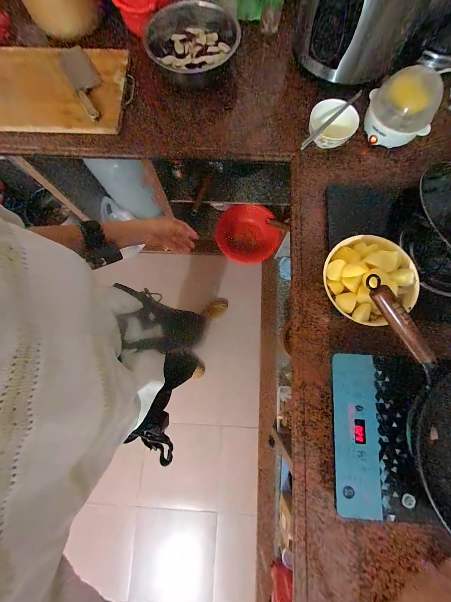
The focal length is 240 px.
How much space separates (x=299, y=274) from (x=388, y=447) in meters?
0.39

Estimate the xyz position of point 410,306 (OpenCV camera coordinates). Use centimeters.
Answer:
(38.1, 1.2, 48.7)

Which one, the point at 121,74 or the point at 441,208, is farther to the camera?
the point at 121,74

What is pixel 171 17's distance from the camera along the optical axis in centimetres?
65.4

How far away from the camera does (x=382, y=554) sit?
0.46 metres

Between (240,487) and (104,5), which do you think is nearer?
(104,5)

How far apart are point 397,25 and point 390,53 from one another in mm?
77

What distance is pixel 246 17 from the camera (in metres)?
0.71

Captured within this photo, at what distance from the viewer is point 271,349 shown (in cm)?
127.2

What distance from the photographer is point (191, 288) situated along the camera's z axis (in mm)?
1360

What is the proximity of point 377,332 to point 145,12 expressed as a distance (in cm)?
101.4

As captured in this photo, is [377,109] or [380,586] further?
[377,109]

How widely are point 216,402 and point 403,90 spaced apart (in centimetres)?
133.3

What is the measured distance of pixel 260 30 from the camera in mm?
714

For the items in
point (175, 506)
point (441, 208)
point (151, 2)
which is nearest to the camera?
point (441, 208)

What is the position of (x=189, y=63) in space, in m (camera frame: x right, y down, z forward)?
(-0.099, -0.658, 0.658)

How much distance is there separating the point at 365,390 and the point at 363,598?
1.229ft

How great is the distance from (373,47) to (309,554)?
1.21 meters

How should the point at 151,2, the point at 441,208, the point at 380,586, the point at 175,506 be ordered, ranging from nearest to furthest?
the point at 380,586, the point at 441,208, the point at 151,2, the point at 175,506

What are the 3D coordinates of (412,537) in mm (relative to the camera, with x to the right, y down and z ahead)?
(359, 454, 456)

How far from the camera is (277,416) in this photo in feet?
3.60

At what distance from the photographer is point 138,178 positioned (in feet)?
3.29

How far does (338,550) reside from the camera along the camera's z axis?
1.524 feet
